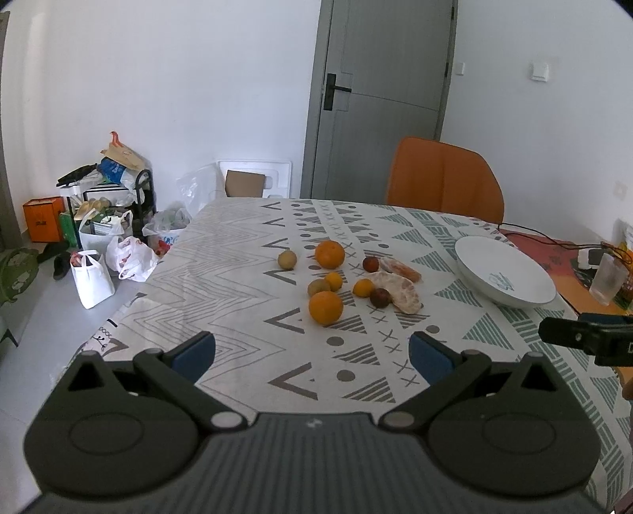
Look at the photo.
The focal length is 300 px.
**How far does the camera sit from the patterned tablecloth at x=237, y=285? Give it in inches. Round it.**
I'd estimate 14 inches.

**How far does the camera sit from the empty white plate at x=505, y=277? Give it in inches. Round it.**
I'd estimate 18 inches.

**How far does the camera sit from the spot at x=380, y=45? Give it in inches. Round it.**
I'd estimate 54 inches.

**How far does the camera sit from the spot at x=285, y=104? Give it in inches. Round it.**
I'd estimate 61 inches.

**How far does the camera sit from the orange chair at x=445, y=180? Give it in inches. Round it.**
I'd estimate 36 inches.

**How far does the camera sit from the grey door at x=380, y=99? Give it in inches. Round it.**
I'd estimate 62 inches.

